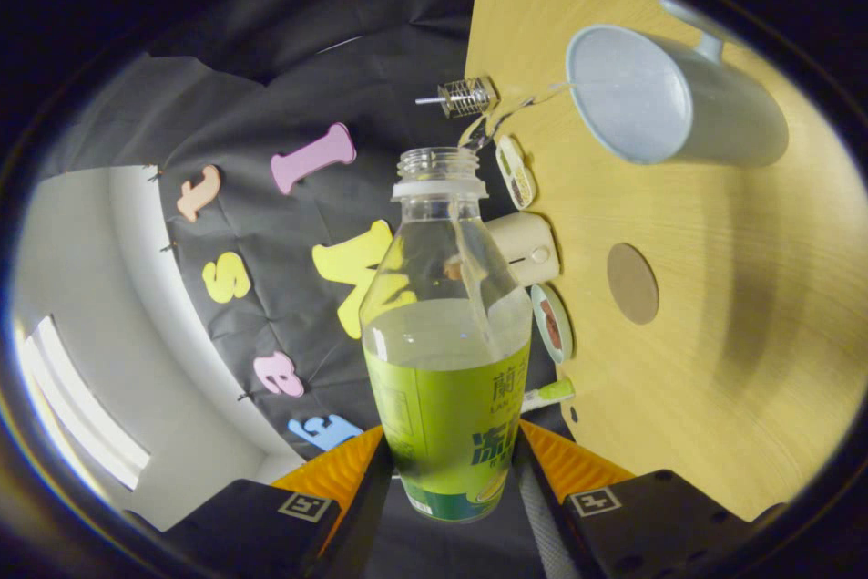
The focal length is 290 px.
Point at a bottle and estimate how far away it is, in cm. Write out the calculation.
Location: (447, 315)
Opposite edges: (362, 324), (528, 342)
Size in the image = √((528 − 362)² + (342 − 324)²) = 167 px
Physical size ≈ 5.1 cm
Depth = focal length × physical size / size in the image = 290 × 5.1 / 167 = 8.9 cm
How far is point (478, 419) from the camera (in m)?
0.087
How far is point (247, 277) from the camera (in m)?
0.827
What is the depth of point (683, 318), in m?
0.229
